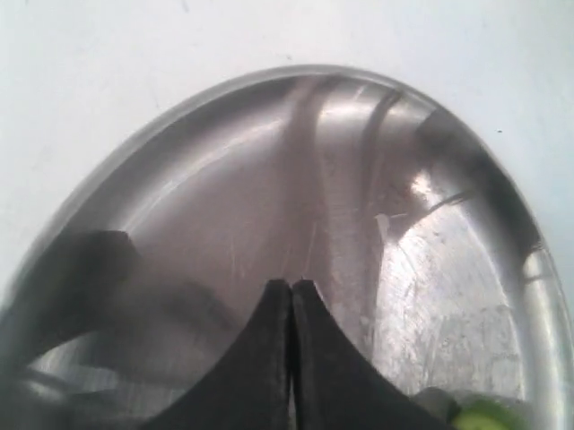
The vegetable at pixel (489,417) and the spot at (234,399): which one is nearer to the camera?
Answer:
spot at (234,399)
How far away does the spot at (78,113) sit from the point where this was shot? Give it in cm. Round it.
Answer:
13
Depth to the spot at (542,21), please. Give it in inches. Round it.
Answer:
12
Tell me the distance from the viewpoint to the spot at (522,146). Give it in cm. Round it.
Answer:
26
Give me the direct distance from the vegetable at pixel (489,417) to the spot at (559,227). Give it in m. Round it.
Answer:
0.13
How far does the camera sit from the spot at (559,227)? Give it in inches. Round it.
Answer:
11
